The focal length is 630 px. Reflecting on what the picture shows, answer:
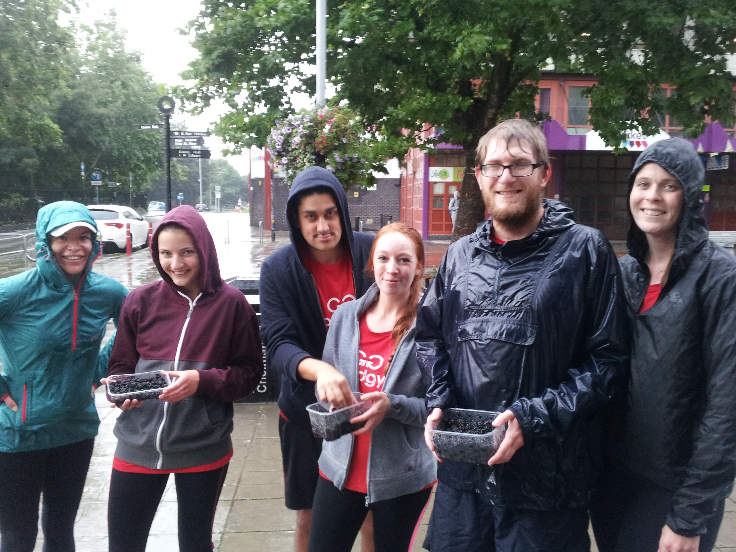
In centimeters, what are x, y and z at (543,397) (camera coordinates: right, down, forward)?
(49, 34, 177)

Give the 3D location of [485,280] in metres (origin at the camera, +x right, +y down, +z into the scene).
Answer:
(0.36, 0.01, 1.94)

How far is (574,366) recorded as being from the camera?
188cm

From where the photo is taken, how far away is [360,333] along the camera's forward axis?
96.2 inches

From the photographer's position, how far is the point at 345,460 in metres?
2.33

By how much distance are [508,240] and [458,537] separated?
93 cm

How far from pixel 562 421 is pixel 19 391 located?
2.12 meters

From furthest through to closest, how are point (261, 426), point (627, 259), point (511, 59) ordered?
point (511, 59)
point (261, 426)
point (627, 259)

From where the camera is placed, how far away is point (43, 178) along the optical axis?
112 ft

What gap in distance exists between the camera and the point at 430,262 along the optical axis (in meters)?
17.9

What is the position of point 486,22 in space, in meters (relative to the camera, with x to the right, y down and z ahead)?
(1.39, -2.98, 7.44)

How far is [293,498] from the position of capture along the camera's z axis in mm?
2799

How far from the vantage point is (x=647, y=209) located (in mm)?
1972

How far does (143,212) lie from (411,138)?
40.0m

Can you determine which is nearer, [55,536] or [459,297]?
[459,297]

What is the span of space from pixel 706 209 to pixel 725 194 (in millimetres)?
980

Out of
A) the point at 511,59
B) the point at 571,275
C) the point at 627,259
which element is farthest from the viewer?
the point at 511,59

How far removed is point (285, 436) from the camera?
2783 millimetres

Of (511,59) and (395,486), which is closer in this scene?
(395,486)

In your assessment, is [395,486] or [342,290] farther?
[342,290]

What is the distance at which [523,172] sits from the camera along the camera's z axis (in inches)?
74.9

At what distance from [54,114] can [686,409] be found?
3839 cm

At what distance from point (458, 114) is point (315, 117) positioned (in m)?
3.97
